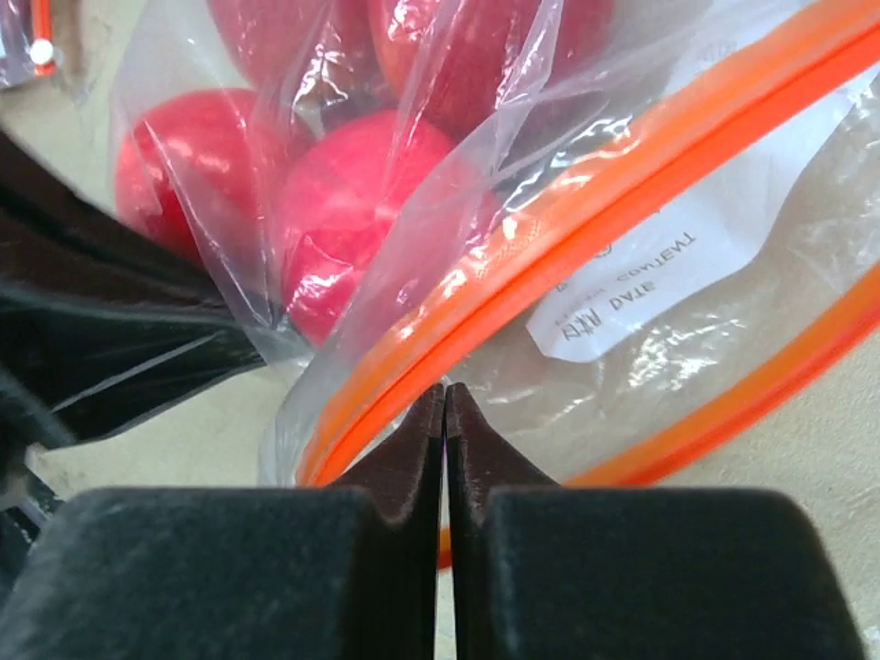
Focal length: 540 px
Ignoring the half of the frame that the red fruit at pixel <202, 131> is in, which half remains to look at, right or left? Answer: right
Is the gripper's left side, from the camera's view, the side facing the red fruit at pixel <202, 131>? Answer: yes
